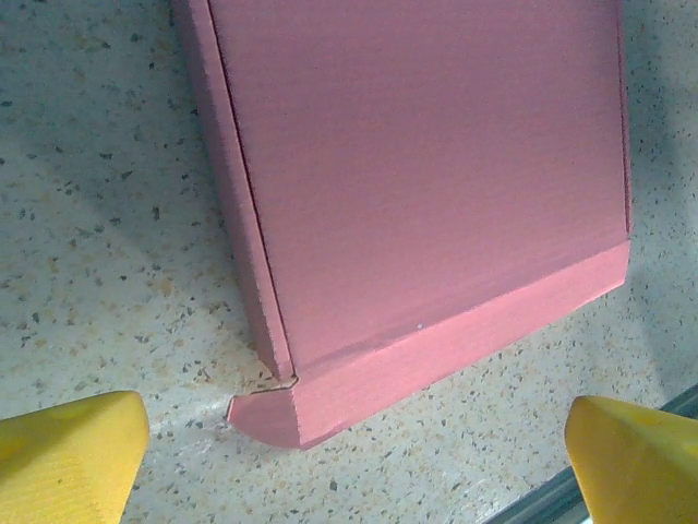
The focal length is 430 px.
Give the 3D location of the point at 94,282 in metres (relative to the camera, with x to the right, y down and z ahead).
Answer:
(-0.079, 0.006, 0.131)

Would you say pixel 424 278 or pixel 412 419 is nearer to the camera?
pixel 424 278

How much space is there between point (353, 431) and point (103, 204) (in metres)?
0.13

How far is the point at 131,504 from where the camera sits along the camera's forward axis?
0.467 ft

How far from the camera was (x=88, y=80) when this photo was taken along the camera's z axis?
0.411 ft

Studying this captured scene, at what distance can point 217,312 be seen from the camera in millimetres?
150

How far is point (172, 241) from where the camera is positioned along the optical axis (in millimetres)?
141

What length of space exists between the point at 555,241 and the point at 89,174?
0.18 metres

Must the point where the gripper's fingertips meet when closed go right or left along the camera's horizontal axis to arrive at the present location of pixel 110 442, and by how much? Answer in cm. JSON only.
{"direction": "left", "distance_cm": 4.7}

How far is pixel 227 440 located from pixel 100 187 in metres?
0.10

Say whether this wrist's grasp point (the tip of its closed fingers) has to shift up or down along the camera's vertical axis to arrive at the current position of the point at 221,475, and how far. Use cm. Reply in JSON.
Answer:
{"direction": "down", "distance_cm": 4.5}

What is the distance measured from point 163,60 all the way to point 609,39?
7.72 inches

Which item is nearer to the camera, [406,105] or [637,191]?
[406,105]

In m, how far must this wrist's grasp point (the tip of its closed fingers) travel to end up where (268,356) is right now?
0.05

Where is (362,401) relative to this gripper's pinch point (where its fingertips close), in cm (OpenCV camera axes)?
(0.4, 1.6, 5.9)

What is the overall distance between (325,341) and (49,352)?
8.4cm

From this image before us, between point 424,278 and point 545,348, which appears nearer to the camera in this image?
point 424,278

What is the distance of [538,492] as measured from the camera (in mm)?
252

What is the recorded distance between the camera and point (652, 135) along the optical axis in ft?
0.90

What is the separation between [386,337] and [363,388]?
20mm

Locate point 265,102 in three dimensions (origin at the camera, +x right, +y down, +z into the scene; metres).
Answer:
(-0.024, -0.046, 0.122)

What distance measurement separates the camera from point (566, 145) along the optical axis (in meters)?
0.19

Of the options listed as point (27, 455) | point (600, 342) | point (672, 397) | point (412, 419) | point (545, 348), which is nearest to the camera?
point (27, 455)

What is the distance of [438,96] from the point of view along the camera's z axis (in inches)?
5.97

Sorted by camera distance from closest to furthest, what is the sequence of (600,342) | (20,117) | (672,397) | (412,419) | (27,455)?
(27,455) < (20,117) < (412,419) < (600,342) < (672,397)

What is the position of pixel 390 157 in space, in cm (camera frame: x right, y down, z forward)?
(1.4, -3.5, 14.4)

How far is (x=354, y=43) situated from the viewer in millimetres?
133
